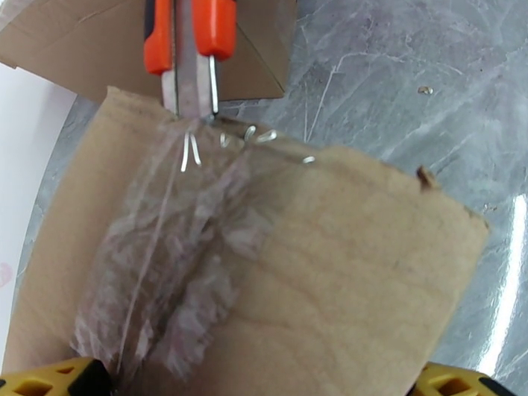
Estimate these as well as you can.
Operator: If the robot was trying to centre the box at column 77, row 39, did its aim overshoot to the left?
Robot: no
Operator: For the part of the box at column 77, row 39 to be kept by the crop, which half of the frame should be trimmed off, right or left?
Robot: right
